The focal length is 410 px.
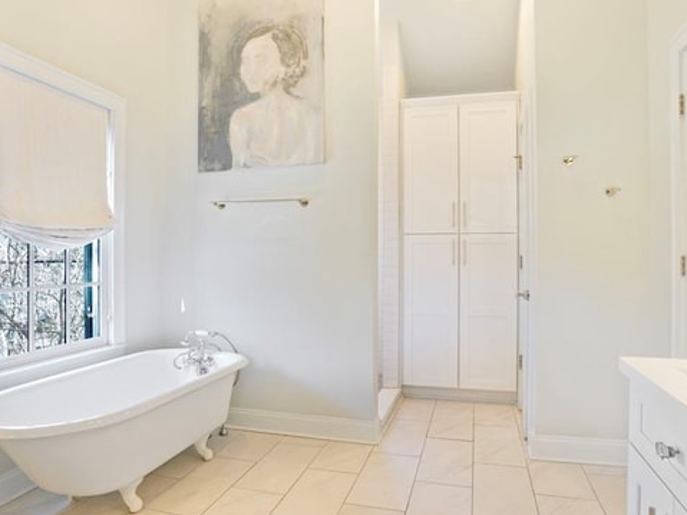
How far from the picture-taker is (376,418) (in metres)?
2.58

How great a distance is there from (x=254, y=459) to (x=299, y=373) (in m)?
0.56

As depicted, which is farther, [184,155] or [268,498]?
[184,155]

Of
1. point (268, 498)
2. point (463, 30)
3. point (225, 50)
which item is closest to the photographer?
point (268, 498)

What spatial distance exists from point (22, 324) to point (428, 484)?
223 cm

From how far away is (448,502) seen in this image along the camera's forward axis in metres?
1.90

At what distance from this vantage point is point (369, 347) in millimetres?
2595

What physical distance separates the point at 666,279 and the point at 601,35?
137cm

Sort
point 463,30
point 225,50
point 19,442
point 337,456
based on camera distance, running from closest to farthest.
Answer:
point 19,442, point 337,456, point 225,50, point 463,30

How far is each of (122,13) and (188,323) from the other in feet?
6.70

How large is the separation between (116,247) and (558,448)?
2883 mm

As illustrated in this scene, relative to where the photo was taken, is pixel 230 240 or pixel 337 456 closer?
pixel 337 456

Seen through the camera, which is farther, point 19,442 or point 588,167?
point 588,167

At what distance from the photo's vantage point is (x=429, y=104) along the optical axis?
3.31 m

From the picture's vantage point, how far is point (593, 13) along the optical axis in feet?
7.17

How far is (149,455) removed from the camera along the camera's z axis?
192cm

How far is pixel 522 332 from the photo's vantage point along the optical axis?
2851 mm

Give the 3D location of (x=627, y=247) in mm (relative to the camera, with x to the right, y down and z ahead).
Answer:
(1554, -55, 2153)

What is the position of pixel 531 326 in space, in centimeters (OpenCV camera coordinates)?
(111, 40, 235)

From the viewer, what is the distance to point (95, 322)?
2.64m

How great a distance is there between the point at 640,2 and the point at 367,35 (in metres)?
1.52

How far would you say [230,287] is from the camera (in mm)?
2883

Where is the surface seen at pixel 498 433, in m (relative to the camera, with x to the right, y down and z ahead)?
(1.02, 1.15, 2.63)
